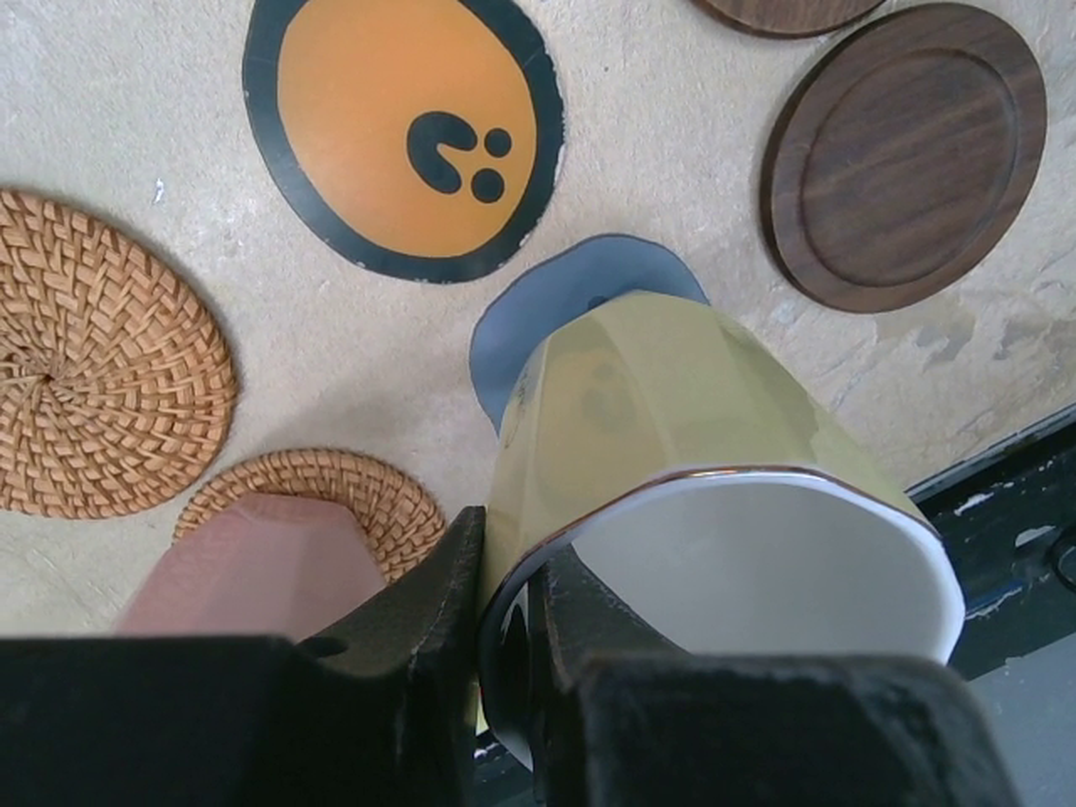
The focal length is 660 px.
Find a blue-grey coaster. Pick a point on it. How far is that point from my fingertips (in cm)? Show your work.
Where the fingertips would meet: at (510, 519), depth ≈ 14.8 cm
Blue-grey coaster: at (607, 268), depth ≈ 20.5 cm
Forward = object depth - fingertip depth = 20.5 - 14.8 = 5.7 cm
Right of the fingertips ≈ 2.7 cm
Down from the fingertips ≈ -6.9 cm
Total distance = sqrt(forward^2 + right^2 + down^2) = sqrt(5.7^2 + 2.7^2 + (-6.9)^2) = 9.3 cm
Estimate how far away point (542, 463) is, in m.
0.12
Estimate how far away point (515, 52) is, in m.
0.17
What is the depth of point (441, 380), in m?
0.22
